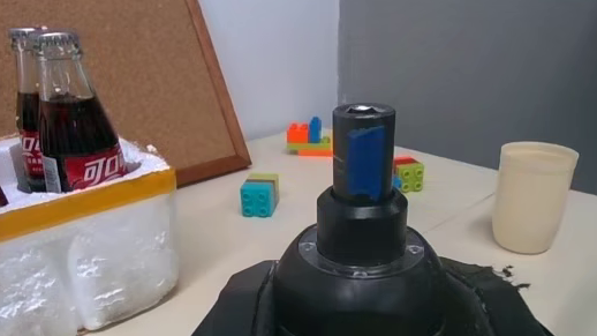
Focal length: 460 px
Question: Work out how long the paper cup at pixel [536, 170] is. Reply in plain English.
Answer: Looks like 11.3 cm.

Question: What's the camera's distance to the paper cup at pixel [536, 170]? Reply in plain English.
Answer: Close to 42.8 cm.

